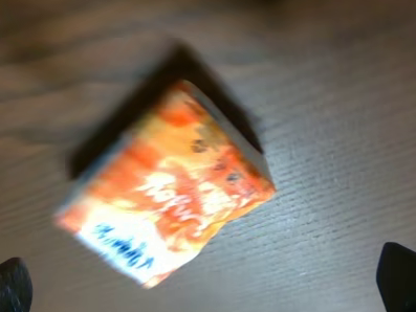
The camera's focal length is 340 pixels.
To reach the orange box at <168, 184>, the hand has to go left.
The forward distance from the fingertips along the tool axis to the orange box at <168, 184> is 35 mm.
